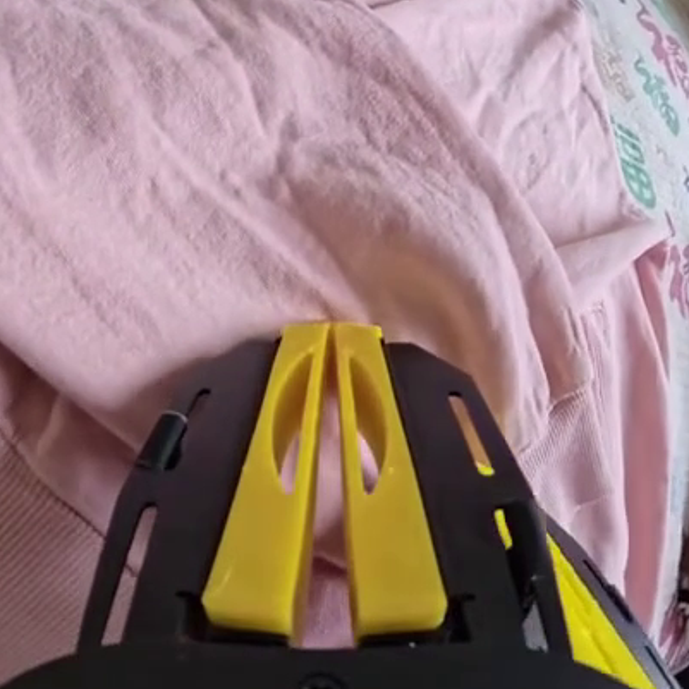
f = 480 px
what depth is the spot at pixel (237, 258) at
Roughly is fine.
Roughly 17 centimeters from the viewpoint.

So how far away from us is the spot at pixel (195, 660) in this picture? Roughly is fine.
The depth is 5 centimeters.

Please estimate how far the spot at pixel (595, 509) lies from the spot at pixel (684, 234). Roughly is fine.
Estimated: 37 centimeters.

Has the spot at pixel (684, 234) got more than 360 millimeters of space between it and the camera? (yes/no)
Yes

